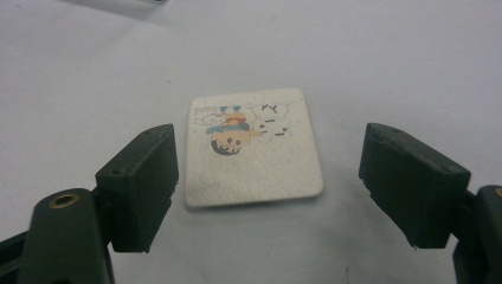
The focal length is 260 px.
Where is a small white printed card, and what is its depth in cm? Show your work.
Location: (253, 160)
Opposite edges: (188, 153), (314, 141)
Span in pixels = √((314 − 188)² + (153 − 141)²) = 127 px
Real span ≈ 5.7 cm
Distance = focal length × real span ÷ span in pixels = 260 × 5.7 ÷ 127 = 11.7 cm
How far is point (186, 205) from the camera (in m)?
0.110
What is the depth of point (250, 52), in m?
0.156
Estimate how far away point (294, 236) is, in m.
0.101
